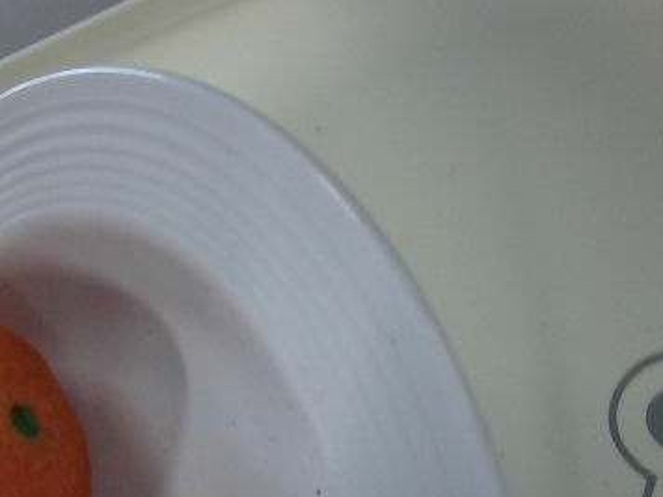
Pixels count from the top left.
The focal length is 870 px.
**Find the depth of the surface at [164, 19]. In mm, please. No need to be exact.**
325

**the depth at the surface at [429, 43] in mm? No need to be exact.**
274

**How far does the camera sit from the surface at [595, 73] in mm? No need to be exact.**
249

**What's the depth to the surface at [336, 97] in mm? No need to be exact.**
289

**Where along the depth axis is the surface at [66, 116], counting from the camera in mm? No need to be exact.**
164

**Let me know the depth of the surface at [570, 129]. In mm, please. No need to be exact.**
251

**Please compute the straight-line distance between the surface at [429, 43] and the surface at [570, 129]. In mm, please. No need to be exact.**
53

